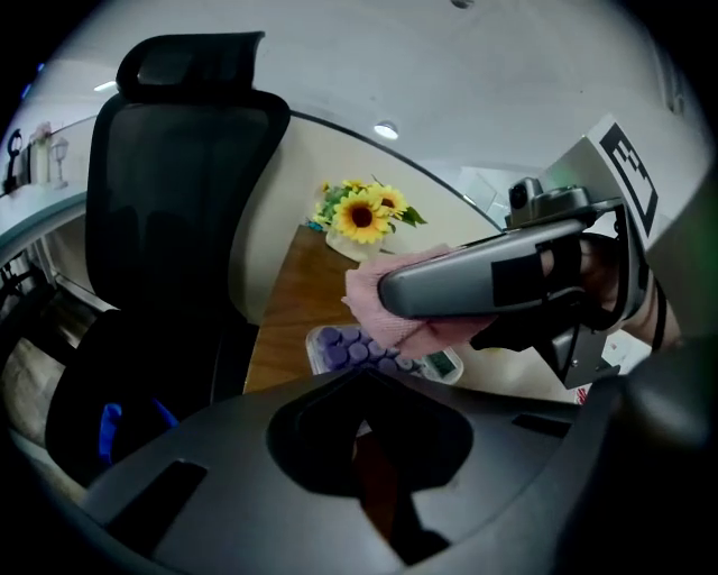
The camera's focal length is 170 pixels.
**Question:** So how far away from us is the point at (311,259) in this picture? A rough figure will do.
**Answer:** 12 in

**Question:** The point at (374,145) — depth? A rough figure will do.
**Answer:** 14 in

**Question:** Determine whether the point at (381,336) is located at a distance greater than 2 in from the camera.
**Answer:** yes

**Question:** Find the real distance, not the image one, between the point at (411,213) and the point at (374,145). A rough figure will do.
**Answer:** 9 in

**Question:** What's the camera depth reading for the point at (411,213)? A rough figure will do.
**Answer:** 13 in

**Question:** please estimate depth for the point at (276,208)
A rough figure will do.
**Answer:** 15 in

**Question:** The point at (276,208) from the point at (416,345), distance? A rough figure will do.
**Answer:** 18 in

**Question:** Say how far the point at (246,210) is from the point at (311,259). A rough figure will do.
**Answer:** 11 in

